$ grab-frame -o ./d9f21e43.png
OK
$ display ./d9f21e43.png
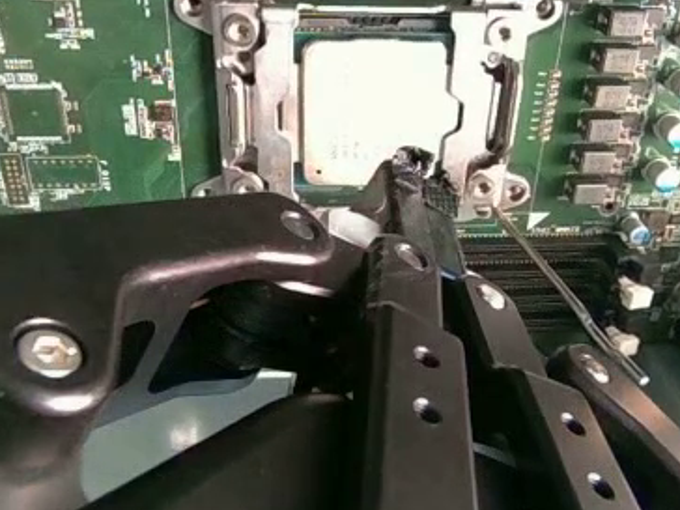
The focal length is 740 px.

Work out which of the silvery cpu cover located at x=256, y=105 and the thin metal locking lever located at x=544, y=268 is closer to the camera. Closer: the silvery cpu cover
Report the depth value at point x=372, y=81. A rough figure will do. Its depth is about 20 cm.
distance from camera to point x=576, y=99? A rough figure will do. Somewhere near 21 cm.
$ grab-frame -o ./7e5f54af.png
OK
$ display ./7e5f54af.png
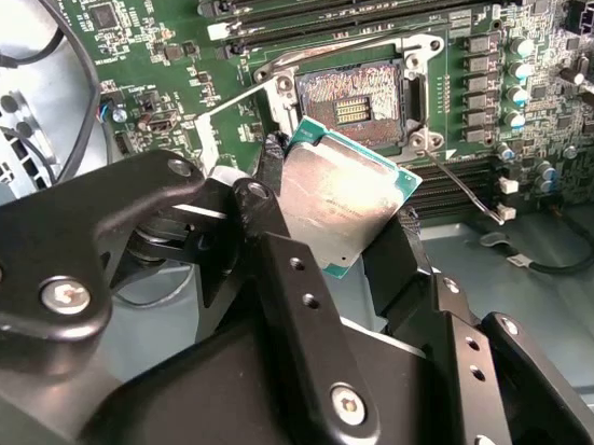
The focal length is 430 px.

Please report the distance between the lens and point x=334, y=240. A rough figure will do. 15 cm from the camera.
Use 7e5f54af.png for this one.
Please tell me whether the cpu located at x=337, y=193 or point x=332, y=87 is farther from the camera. Probably point x=332, y=87.
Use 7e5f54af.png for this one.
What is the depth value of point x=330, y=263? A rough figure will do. About 16 cm from the camera.
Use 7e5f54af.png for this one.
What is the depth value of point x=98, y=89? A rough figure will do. 23 cm.
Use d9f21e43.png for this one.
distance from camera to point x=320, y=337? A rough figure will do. 11 cm from the camera.
